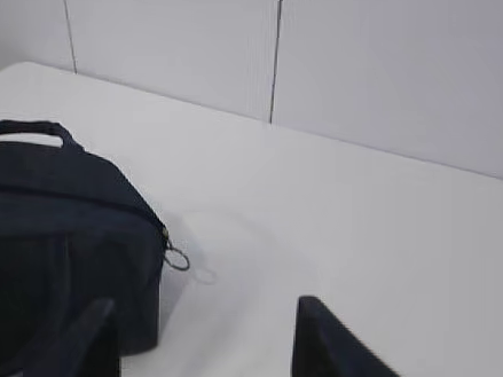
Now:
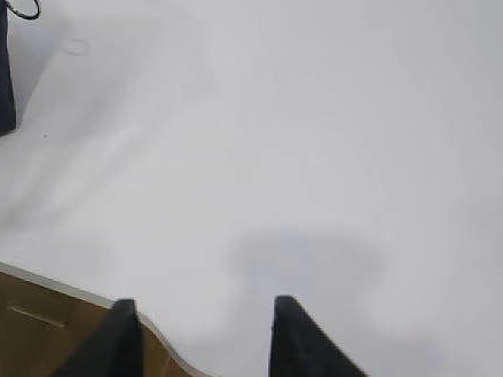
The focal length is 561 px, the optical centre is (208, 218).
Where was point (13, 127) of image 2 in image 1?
[155, 344]
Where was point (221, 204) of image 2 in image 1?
out of view
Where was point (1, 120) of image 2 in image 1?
[149, 340]
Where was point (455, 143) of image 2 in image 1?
out of view
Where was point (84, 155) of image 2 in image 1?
[208, 373]
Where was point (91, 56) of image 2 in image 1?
[218, 284]
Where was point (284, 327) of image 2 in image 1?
on the gripper
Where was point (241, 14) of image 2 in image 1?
[341, 252]
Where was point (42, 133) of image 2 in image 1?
[178, 351]
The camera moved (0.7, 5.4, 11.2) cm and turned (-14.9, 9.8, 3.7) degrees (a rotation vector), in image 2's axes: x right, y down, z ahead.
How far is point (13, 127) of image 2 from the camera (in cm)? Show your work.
Match in image 1: (155, 344)
Lens distortion: small
Without the rotation = (155, 344) rotated by (14.9, -9.8, -3.7) degrees = (61, 204)
Disparity in y = 204 - 127 = 77 px
Pixels from centre = 204 - 218 = -14 px
Depth = (focal length × move down - pixels from centre × move ahead) / disparity = (561 × 5.4 - (-14) × 11.2) / 77 = (3029.4 - (-156.8)) / 77 = 3186.2 / 77 = 41.4 cm
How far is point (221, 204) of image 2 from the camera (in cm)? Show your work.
Match in image 1: out of view, so can't triangulate
Depth ≈ 38.6 cm
